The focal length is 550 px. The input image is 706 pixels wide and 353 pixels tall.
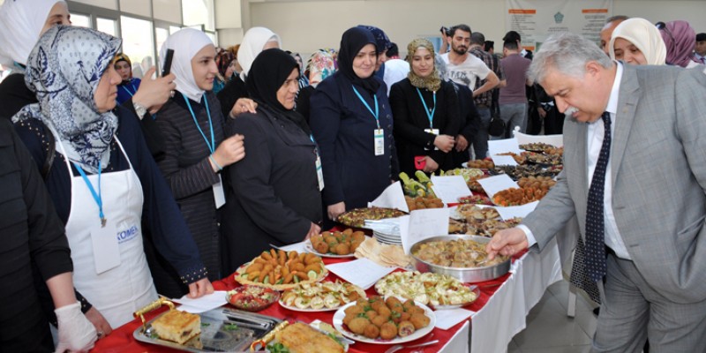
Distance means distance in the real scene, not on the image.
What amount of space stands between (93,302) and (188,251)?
1.02ft

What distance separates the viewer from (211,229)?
7.51 feet

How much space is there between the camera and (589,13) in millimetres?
11719

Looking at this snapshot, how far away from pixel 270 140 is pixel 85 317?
1.02 meters

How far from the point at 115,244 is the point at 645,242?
1.50 metres

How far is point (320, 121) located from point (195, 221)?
34.0 inches

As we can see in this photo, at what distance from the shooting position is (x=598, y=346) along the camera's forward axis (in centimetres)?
187

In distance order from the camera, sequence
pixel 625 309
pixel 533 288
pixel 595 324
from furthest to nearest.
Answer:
pixel 595 324, pixel 533 288, pixel 625 309

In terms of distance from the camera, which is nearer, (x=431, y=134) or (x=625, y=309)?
(x=625, y=309)

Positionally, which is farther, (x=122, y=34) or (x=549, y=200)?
(x=122, y=34)

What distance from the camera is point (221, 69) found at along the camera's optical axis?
507 cm

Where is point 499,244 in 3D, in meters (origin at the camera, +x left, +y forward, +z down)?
(-0.50, 1.87, 0.23)

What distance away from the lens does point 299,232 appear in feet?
7.01

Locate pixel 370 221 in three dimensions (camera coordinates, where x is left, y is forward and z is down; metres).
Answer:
(-0.07, 2.15, 0.17)

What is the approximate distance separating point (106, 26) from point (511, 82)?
5.07 meters

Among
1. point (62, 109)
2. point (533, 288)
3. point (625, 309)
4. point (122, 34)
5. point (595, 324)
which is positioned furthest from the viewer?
point (122, 34)

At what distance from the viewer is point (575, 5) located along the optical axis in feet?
38.3

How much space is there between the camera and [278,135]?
221cm

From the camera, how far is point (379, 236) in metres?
2.08

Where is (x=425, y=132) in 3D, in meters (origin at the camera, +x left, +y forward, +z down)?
(-0.48, 3.64, -0.29)

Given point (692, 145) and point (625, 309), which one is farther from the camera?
point (625, 309)

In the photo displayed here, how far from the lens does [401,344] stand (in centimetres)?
135

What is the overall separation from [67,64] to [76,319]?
26.0 inches
